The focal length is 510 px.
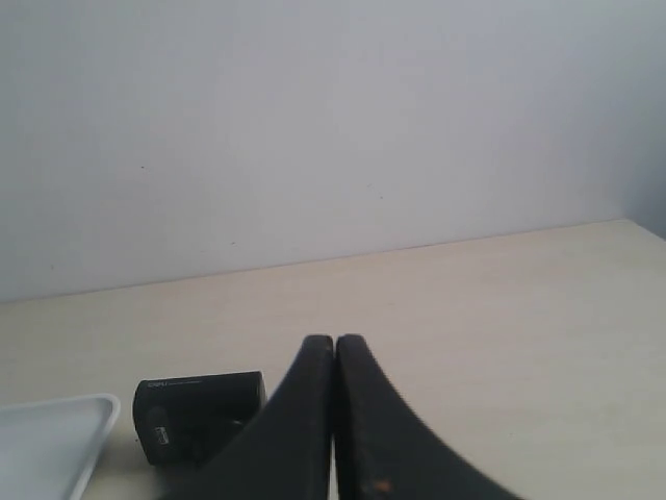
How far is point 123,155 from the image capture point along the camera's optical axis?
0.64 m

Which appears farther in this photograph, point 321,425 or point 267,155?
point 267,155

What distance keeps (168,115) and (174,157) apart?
0.173 ft

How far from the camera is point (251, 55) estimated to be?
1.960ft

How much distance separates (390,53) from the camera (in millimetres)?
605

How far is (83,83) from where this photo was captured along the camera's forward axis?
60.0cm

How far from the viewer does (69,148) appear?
0.63 meters

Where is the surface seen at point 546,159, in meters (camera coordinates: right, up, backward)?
(0.280, 0.090, -0.671)

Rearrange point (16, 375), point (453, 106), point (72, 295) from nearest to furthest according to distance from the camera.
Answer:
point (16, 375) → point (453, 106) → point (72, 295)

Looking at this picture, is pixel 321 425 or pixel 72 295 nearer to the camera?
pixel 321 425

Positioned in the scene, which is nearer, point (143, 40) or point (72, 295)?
point (143, 40)

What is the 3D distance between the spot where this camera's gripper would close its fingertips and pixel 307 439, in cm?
4.5

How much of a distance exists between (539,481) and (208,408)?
0.758 feet

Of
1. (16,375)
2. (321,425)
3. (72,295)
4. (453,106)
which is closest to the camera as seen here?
(321,425)

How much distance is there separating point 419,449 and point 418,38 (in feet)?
1.94

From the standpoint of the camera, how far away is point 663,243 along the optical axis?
637mm

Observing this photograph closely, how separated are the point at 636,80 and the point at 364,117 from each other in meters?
0.34

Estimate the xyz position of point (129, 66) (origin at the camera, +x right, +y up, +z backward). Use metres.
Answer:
(-0.232, 0.187, -0.595)

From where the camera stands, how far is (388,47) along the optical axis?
1.977ft

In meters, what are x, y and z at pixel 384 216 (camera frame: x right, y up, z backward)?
(0.071, 0.018, -0.690)

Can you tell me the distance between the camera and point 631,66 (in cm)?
62.7

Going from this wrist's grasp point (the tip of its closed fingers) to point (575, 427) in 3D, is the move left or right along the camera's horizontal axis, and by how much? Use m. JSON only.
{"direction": "right", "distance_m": 0.182}

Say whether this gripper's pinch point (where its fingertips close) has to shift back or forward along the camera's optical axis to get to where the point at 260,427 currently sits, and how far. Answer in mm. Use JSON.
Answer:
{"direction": "back", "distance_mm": 41}

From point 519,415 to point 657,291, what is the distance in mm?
251

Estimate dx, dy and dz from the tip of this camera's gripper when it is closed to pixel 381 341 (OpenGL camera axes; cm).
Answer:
(4.9, -7.9, -39.9)

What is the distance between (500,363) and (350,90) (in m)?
0.35

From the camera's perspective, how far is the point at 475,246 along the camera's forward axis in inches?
27.22
